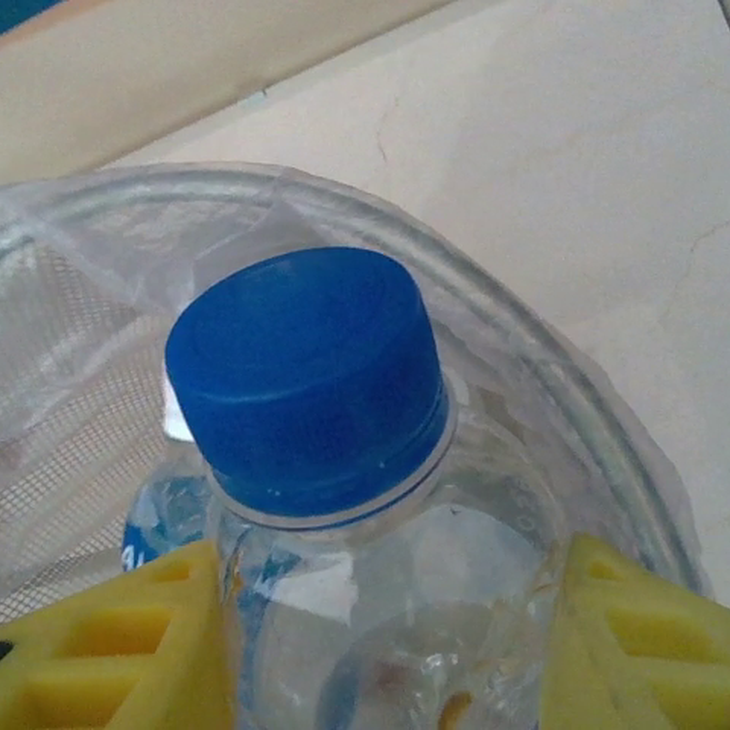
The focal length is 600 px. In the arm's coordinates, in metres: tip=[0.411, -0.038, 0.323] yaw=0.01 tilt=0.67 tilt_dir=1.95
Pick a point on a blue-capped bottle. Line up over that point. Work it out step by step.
Blue-capped bottle: at (307, 380)
Spot straight below the gripper: (388, 578)
Error right in the picture: about -0.004 m
Error up in the picture: about 0.028 m
Picture right, in the arm's axes = (cos(yaw), sin(yaw)) = (cos(0.01), sin(0.01)) = (1.000, 0.010)
Picture up, in the arm's axes = (-sin(yaw), cos(yaw)) = (-0.010, 1.000)
Move = error right * picture right + error up * picture up = -0.004 * (1.000, 0.010) + 0.028 * (-0.010, 1.000) = (-0.004, 0.028) m
New position = tip + move = (0.411, -0.038) + (-0.004, 0.028) = (0.407, -0.010) m
Length of the move = sqrt((-0.004)^2 + 0.028^2) = 0.028 m
Lined up already (within 0.02 m)? 0.028 >= 0.02, so no
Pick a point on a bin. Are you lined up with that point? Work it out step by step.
Bin: at (34, 350)
Spot straight below the gripper: (388, 578)
Error right in the picture: about -0.145 m
Error up in the picture: about 0.054 m
Picture right, in the arm's axes = (cos(yaw), sin(yaw)) = (cos(0.01), sin(0.01)) = (1.000, 0.010)
Picture up, in the arm's axes = (-sin(yaw), cos(yaw)) = (-0.010, 1.000)
Move = error right * picture right + error up * picture up = -0.145 * (1.000, 0.010) + 0.054 * (-0.010, 1.000) = (-0.146, 0.053) m
New position = tip + move = (0.411, -0.038) + (-0.146, 0.053) = (0.265, 0.015) m
Length of the move = sqrt((-0.146)^2 + 0.053^2) = 0.155 m
Lined up (within 0.02 m)? 0.155 >= 0.02, so no
